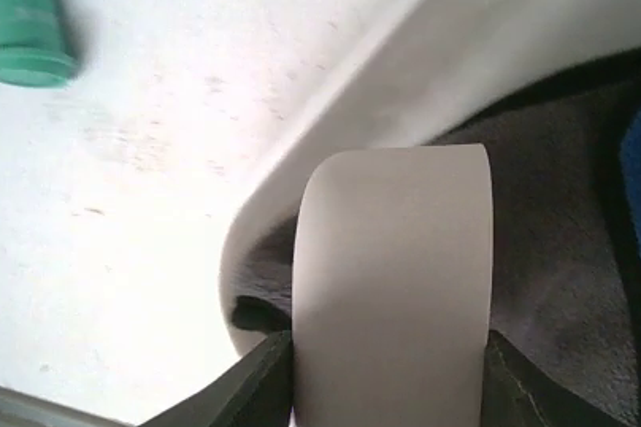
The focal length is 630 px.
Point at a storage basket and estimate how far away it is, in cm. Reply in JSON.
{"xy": [389, 305], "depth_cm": 13.3}
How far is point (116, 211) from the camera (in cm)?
29.5
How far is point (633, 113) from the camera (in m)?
0.188
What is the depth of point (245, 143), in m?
0.258
